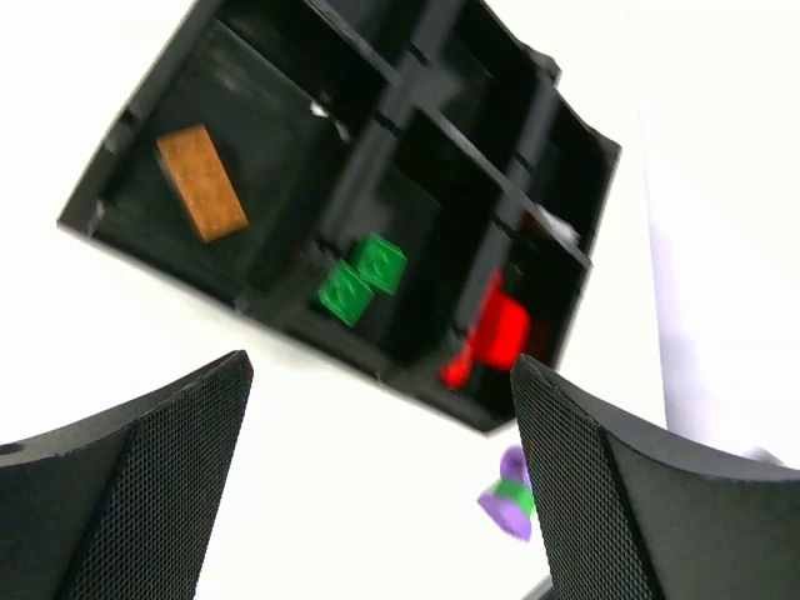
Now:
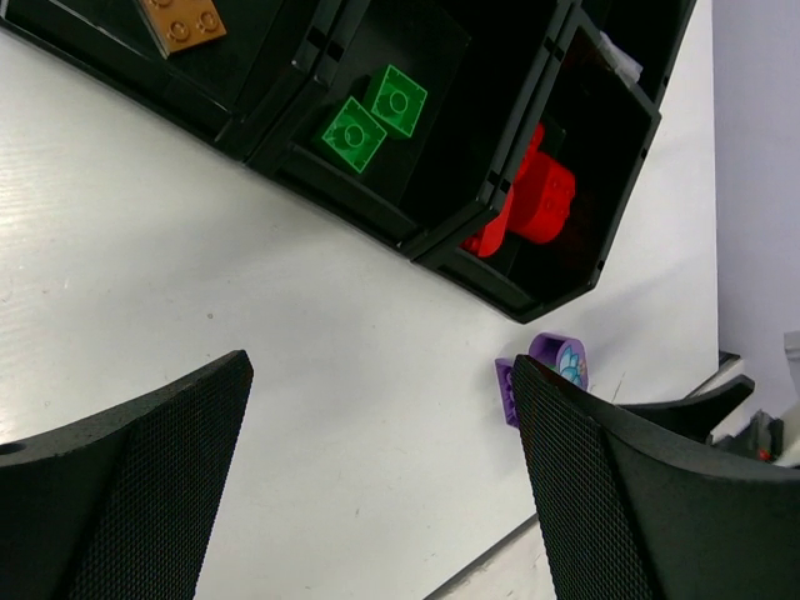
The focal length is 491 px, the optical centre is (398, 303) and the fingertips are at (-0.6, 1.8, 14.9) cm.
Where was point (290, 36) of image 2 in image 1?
[299, 232]
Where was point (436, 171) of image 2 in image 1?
[412, 318]
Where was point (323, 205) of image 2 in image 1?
[322, 351]
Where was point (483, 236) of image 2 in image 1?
[452, 366]
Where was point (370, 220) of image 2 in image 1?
[360, 360]
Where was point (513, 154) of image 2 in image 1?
[473, 300]
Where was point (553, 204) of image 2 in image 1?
[509, 335]
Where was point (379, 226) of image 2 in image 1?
[367, 365]
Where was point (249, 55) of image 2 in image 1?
[264, 235]
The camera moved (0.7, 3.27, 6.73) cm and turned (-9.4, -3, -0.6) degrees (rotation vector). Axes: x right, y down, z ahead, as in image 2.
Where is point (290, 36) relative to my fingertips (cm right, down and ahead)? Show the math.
Same point in image 1: (299, 232)
Lens distortion: small
With the camera's turn undone = (299, 232) rotated by (9.4, 3, 0.6) degrees = (323, 147)
Shift in y = 147 - 36 = 111 px
Pixels from centre = 147 - 303 = -156 px
Depth = (focal length * move down - pixels from centre * move ahead) / shift = (491 * 3.27 - (-156) * 6.73) / 111 = (1605.57 - (-1049.88)) / 111 = 2655.45 / 111 = 23.9 cm
Right of the camera = (x - centre x) * depth / focal length = (290 - 398) * 23.9 / 491 = -5.3 cm
Down from the camera = (y - centre y) * depth / focal length = (36 - 303) * 23.9 / 491 = -13.0 cm
From the fingertips = (right, down, depth) - fingertips = (-5.3, -13.0, 23.9) - (-0.6, 1.8, 14.9) = (-4.7, -14.8, 9.0) cm
Between the fingers? no
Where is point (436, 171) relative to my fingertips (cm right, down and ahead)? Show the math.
Same point in image 1: (412, 318)
Lens distortion: small
With the camera's turn undone = (412, 318) rotated by (9.4, 3, 0.6) degrees = (438, 237)
Shift in y = 237 - 171 = 66 px
Pixels from centre = 237 - 303 = -66 px
Depth = (focal length * move down - pixels from centre * move ahead) / shift = (491 * 3.27 - (-66) * 6.73) / 66 = (1605.57 - (-444.18)) / 66 = 2049.75 / 66 = 31.1 cm
Right of the camera = (x - centre x) * depth / focal length = (436 - 398) * 31.1 / 491 = 2.4 cm
Down from the camera = (y - centre y) * depth / focal length = (171 - 303) * 31.1 / 491 = -8.4 cm
From the fingertips = (right, down, depth) - fingertips = (2.4, -8.4, 31.1) - (-0.6, 1.8, 14.9) = (3.0, -10.2, 16.2) cm
Between the fingers? no
